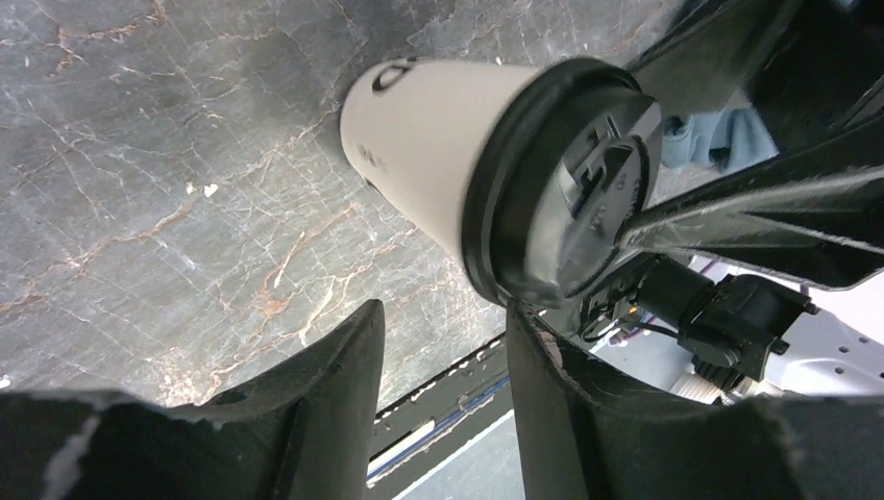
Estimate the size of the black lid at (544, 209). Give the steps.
Actual size: about 8.2 cm
Edge pixels: (494, 301), (622, 70)
Size in pixels = sqrt((622 - 494)^2 + (301 - 70)^2) = 264 px
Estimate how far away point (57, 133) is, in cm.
15.3
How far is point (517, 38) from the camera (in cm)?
25.0
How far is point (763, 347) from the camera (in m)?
0.374
